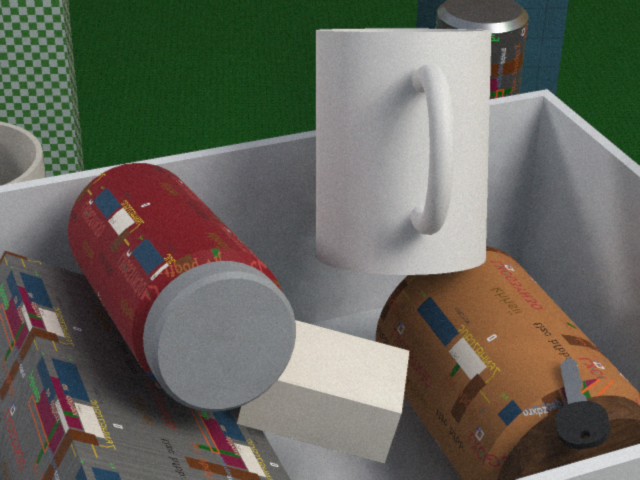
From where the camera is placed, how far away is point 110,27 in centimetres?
329.8

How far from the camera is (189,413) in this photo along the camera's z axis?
0.51 metres

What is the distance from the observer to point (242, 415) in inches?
20.46

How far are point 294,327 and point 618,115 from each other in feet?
8.48

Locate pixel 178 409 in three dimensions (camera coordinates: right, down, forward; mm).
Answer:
(-56, 68, 507)

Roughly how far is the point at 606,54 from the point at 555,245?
104.03 inches

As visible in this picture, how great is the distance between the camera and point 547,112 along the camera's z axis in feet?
2.21

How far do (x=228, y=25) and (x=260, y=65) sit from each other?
25.3cm

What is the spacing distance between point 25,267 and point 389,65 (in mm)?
181

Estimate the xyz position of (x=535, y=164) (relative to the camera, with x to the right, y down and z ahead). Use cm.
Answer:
(11.8, -4.1, 69.8)

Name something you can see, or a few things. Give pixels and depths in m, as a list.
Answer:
- box (335,394): 0.508 m
- mug (394,149): 0.539 m

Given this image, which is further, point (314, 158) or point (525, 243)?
point (525, 243)

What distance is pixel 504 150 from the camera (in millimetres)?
685

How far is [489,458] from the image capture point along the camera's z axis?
1.745ft

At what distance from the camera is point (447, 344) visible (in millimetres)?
570

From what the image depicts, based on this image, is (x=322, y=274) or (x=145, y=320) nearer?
(x=145, y=320)

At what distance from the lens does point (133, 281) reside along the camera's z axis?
48.6 centimetres

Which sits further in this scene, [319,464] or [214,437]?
[319,464]
